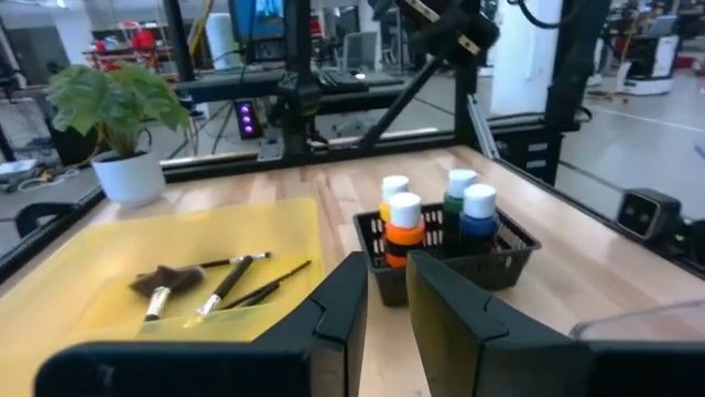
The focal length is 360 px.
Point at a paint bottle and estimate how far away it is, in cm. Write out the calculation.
Pixel: (404, 229)
Endpoints: (404, 192), (404, 265)
Apparent span = 265 - 192 = 73 px
Actual span ≈ 6.4 cm
Depth = focal length · actual span / apparent span = 360 · 6.4 / 73 = 31.6 cm
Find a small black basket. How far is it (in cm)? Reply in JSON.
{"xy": [490, 269], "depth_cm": 31.9}
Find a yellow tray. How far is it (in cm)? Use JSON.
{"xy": [72, 304], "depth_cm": 34.5}
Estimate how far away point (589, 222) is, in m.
0.443
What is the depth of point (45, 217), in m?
0.544
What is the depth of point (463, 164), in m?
0.663
